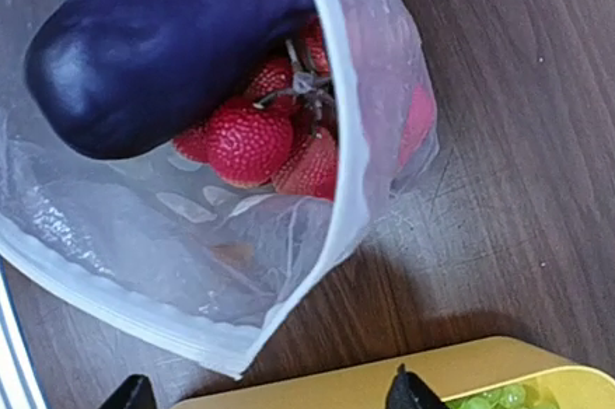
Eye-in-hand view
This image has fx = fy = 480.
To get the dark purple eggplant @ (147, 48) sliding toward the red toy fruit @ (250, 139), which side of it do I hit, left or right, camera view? left
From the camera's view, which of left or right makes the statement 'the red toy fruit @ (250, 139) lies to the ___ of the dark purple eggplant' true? right
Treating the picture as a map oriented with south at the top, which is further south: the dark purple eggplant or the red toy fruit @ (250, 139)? the dark purple eggplant
